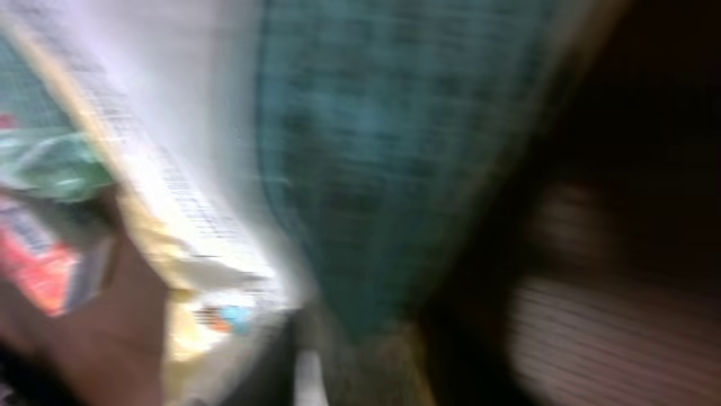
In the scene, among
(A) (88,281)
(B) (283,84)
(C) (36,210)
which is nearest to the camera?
(B) (283,84)

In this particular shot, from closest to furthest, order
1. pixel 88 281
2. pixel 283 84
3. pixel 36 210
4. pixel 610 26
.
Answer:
1. pixel 610 26
2. pixel 283 84
3. pixel 36 210
4. pixel 88 281

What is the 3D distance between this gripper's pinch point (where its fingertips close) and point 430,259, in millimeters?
28

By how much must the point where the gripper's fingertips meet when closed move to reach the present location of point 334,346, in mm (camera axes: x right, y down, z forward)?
(-5, -1, -9)

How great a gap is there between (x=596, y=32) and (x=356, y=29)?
46mm

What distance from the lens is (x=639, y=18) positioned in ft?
0.211

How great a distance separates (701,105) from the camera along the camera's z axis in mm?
65

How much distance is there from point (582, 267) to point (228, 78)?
0.323 ft

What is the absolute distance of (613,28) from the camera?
66 millimetres

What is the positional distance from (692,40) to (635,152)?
21 millimetres

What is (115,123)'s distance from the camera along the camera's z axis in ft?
0.348

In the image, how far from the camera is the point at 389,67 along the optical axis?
79mm

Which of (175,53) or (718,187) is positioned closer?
(718,187)

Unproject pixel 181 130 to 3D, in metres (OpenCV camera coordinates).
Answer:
(-0.049, -0.020, 0.101)

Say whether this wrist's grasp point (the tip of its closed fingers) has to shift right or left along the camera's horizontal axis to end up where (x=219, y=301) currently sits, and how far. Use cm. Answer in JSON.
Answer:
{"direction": "left", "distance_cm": 4.3}

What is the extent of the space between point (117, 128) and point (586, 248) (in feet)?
0.424

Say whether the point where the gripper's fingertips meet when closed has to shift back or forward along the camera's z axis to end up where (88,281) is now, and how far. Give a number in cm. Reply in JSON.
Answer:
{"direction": "forward", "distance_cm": 10.3}

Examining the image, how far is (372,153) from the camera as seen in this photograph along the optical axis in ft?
0.285

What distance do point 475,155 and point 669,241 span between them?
0.141 feet

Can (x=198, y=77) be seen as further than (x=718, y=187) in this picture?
Yes

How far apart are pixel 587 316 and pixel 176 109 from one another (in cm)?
12.0

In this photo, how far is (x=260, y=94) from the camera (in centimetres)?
9.0

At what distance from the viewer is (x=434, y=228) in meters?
0.095

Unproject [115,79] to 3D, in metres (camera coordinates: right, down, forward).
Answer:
(-0.068, -0.034, 0.102)

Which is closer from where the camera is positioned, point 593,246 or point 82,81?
point 593,246

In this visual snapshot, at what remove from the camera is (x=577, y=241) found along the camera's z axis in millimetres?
84

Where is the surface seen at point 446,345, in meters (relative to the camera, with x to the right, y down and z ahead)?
(0.017, 0.027, 0.069)
